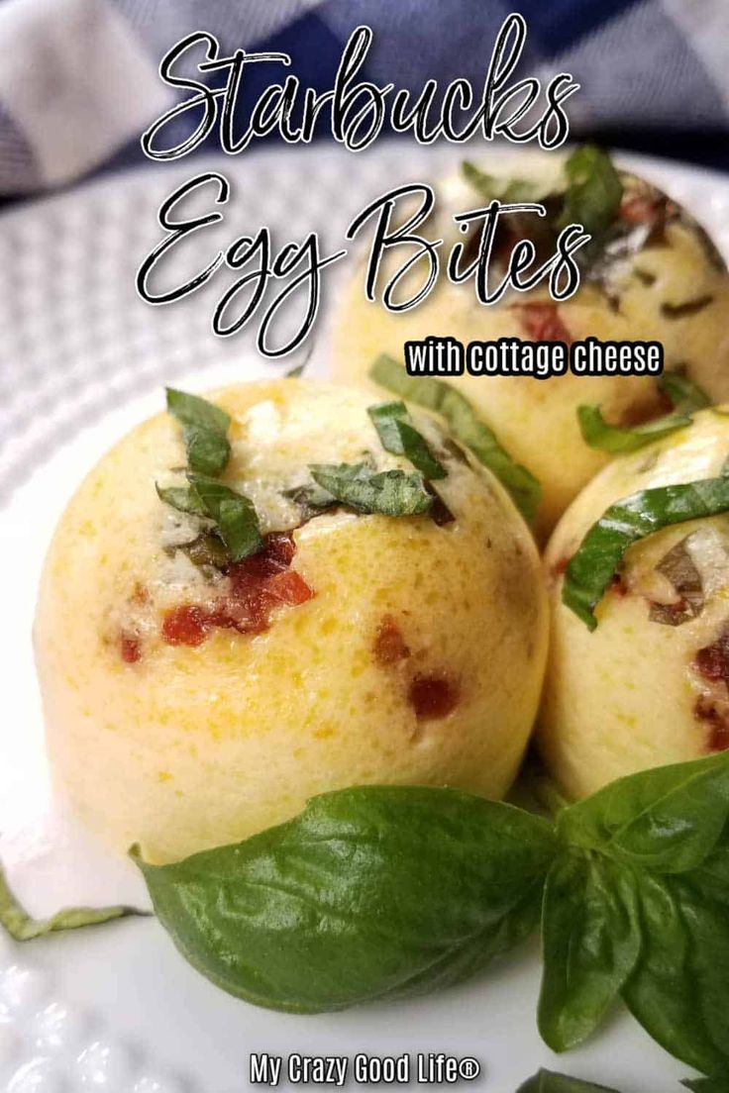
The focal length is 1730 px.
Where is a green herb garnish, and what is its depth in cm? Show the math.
Position in the image: (359, 899)
Edge pixels: (168, 932), (549, 862)
Size in pixels = sqrt((549 - 168)^2 + (932 - 862)^2) = 387 px
True size ≈ 3.7 cm
Distance = focal length * true size / size in pixels = 1730 * 3.7 / 387 = 16.5 cm
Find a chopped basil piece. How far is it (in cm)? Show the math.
Position in the image: (462, 429)
Edge pixels: (378, 356), (538, 498)
Size in pixels = sqrt((538 - 378)^2 + (498 - 356)^2) = 214 px
True size ≈ 2.6 cm
Distance = focal length * true size / size in pixels = 1730 * 2.6 / 214 = 21.0 cm
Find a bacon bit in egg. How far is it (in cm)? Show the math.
Position in the image: (244, 596)
Edge pixels: (168, 643), (295, 552)
Size in pixels = sqrt((295 - 168)^2 + (643 - 552)^2) = 156 px
True size ≈ 1.6 cm
Distance = focal length * true size / size in pixels = 1730 * 1.6 / 156 = 17.7 cm
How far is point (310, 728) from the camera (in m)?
0.170
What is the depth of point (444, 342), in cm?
20.9
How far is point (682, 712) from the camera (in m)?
0.178
